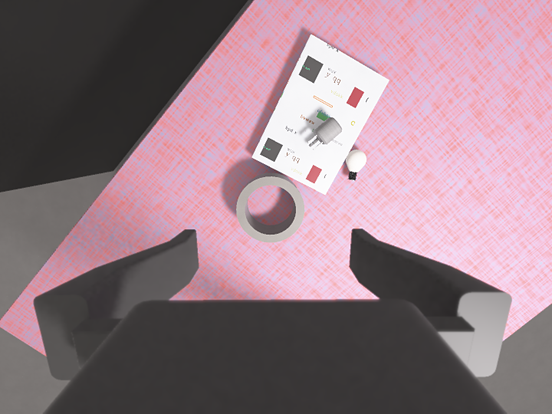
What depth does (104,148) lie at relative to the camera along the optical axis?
1012 mm

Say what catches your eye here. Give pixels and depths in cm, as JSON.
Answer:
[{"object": "charger", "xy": [326, 132], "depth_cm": 36.5}, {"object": "bulb", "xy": [355, 162], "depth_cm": 40.3}, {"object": "book", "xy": [310, 105], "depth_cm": 38.8}]

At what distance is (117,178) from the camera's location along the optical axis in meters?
0.431

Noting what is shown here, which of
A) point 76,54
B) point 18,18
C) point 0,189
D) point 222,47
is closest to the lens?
point 222,47

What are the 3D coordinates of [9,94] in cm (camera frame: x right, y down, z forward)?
(-53.1, -22.4, 53.5)

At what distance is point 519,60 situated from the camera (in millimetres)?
400

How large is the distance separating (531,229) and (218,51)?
592mm

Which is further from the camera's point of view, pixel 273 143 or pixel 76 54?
pixel 76 54

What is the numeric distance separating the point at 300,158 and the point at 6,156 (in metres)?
0.727

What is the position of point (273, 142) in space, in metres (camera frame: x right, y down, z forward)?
(-0.004, -0.095, 0.399)

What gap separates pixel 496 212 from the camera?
0.456 metres

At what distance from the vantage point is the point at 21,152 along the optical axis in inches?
26.65

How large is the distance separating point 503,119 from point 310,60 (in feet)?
1.044

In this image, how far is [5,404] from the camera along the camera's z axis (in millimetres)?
1541

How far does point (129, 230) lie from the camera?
17.80 inches

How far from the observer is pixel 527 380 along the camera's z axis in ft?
5.128

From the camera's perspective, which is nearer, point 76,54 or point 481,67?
point 481,67

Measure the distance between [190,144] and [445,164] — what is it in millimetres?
410
